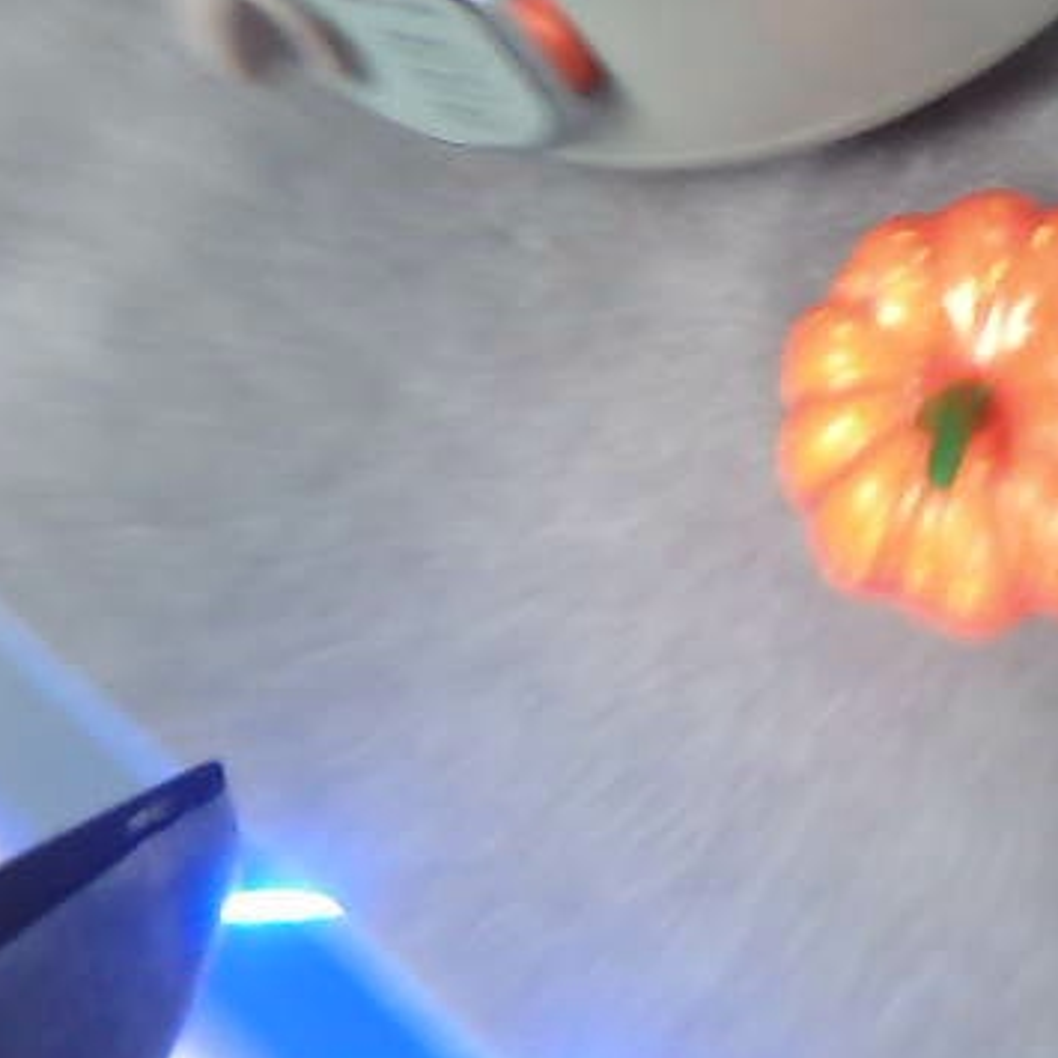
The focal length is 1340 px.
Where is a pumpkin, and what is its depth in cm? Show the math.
Location: (993, 442)
Edge pixels: (941, 212), (1041, 611)
Apparent size = √((1041 - 941)² + (611 - 212)²) = 411 px
Actual size ≈ 7.6 cm
Depth = focal length · actual size / apparent size = 1340 · 7.6 / 411 = 24.8 cm
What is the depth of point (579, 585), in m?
0.311
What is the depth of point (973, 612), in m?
0.247
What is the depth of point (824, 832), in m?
0.289
